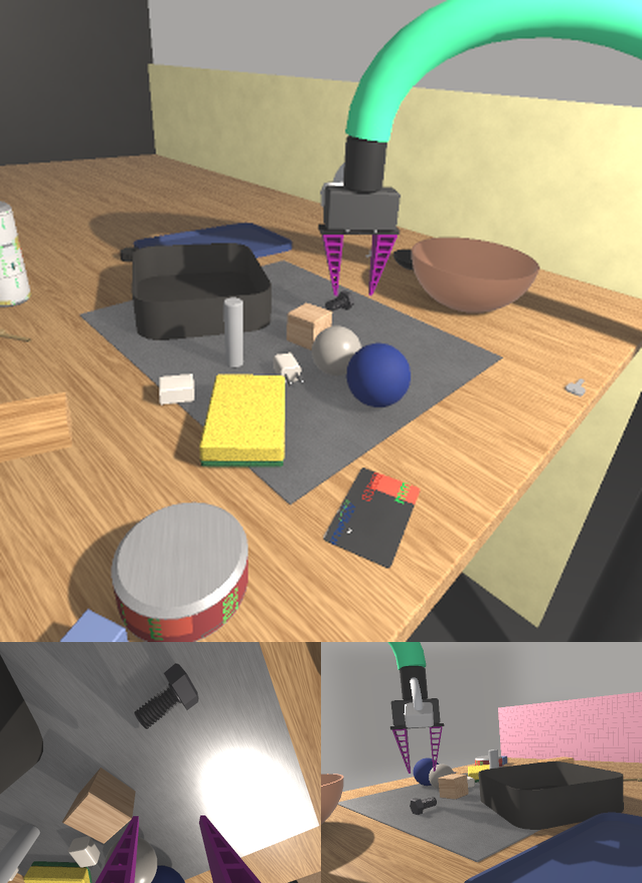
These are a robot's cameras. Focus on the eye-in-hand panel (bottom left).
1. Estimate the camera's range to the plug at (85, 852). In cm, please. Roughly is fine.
Approximately 19 centimetres.
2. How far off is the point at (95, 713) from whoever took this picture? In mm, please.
Approximately 146 millimetres.
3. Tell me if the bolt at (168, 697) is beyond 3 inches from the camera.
Yes.
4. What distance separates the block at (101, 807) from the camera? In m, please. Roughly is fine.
Approximately 0.14 metres.
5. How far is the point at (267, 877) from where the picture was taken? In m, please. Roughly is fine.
Approximately 0.26 metres.
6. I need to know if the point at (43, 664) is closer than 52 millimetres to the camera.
No.
